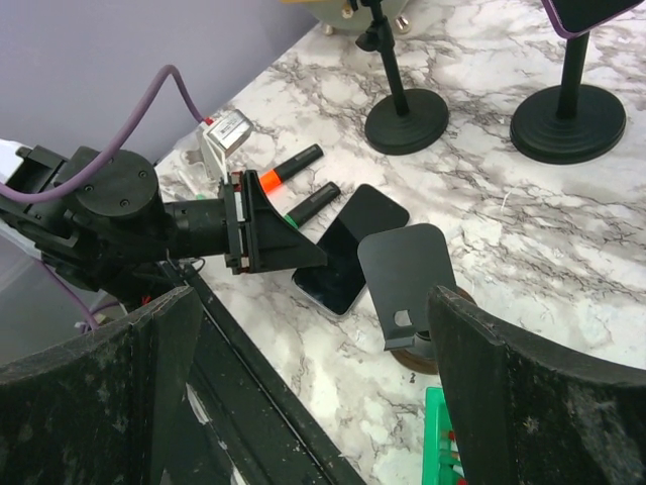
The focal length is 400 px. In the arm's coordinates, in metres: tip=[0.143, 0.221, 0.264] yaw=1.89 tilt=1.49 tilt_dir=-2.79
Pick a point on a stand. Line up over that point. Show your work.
Stand: pixel (568, 123)
Where the gripper would land: (421, 425)
Gap right in the image ≈ 0.206 m
Gap up in the image ≈ 0.285 m
Image right, in the arm's axes = (cos(yaw), sin(yaw)) = (cos(1.89), sin(1.89)) = (-0.314, 0.949)
Image up, in the arm's axes = (-sin(yaw), cos(yaw)) = (-0.949, -0.314)
Move = gap right · image right + gap up · image up = 0.206 · (-0.314, 0.949) + 0.285 · (-0.949, -0.314) = (-0.335, 0.106) m
Target = tip + move = (0.143, 0.221) + (-0.335, 0.106) = (-0.192, 0.327) m
Length of the move = √((-0.335)² + 0.106²) = 0.351 m
Lined up to begin with (within 0.02 m)? 0.351 ≥ 0.02, so no
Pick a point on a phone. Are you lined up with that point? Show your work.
Phone: pixel (335, 285)
Where the gripper would land: (421, 425)
Gap right in the image ≈ -0.072 m
Gap up in the image ≈ 0.148 m
Image right, in the arm's axes = (cos(yaw), sin(yaw)) = (cos(1.89), sin(1.89)) = (-0.314, 0.949)
Image up, in the arm's axes = (-sin(yaw), cos(yaw)) = (-0.949, -0.314)
Move = gap right · image right + gap up · image up = -0.072 · (-0.314, 0.949) + 0.148 · (-0.949, -0.314) = (-0.118, -0.115) m
Target = tip + move = (0.143, 0.221) + (-0.118, -0.115) = (0.025, 0.106) m
Length of the move = √((-0.118)² + (-0.115)²) = 0.165 m
Lined up (within 0.02 m)? 0.165 ≥ 0.02, so no
